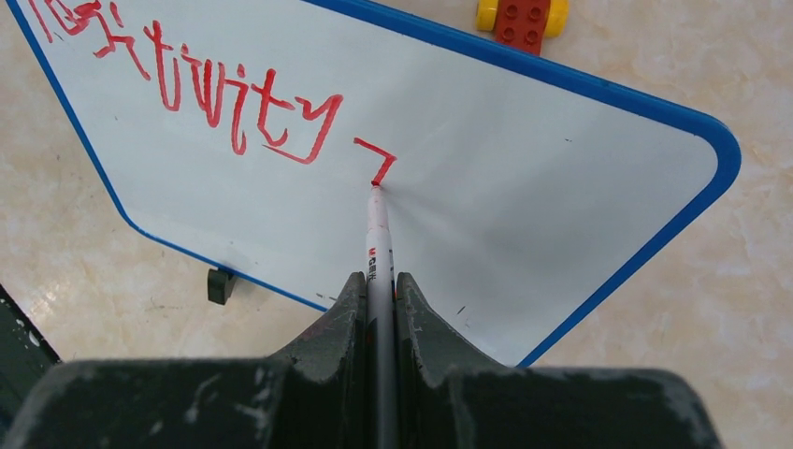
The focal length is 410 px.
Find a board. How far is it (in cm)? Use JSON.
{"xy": [249, 107], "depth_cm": 18.1}
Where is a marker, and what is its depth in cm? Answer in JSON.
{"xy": [378, 234], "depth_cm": 15.7}
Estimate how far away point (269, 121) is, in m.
0.183
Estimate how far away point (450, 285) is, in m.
0.221
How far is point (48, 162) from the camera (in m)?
0.334
